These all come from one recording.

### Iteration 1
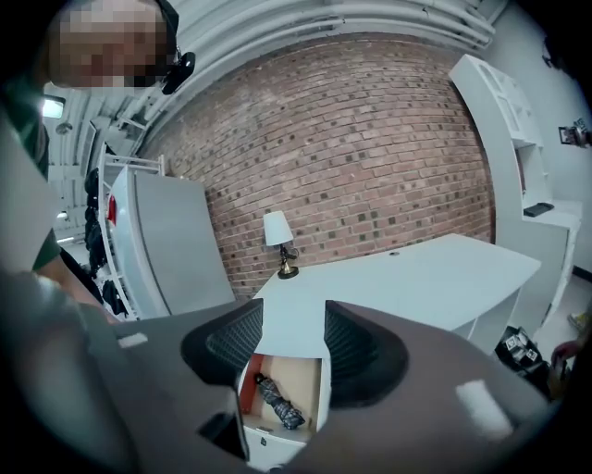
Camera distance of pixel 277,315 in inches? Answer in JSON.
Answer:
{"result_in": 18.1}
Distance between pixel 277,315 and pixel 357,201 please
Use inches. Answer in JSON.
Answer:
{"result_in": 27.1}
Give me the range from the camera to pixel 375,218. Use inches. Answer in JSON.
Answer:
{"result_in": 28.7}

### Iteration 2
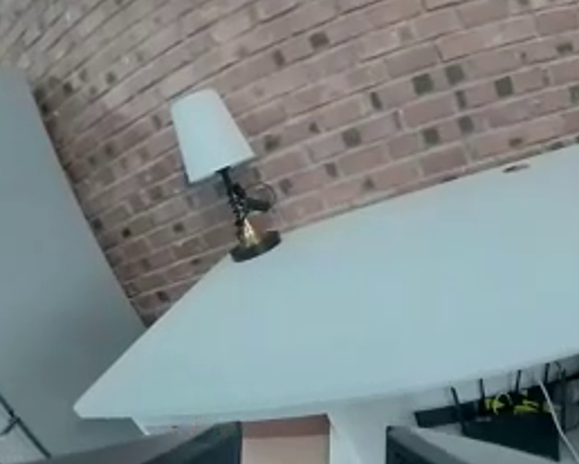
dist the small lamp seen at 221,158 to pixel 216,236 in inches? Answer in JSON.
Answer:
{"result_in": 11.4}
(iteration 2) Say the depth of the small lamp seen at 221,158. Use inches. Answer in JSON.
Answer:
{"result_in": 27.4}
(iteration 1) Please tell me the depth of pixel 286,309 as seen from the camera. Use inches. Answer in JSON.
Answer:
{"result_in": 19.0}
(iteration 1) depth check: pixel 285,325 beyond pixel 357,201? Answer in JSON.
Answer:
{"result": false}
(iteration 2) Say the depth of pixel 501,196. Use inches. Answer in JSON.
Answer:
{"result_in": 20.3}
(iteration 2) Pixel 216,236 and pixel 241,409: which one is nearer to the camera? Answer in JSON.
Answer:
{"result": "pixel 241,409"}
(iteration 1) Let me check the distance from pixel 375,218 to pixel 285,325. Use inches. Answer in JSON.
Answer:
{"result_in": 27.6}
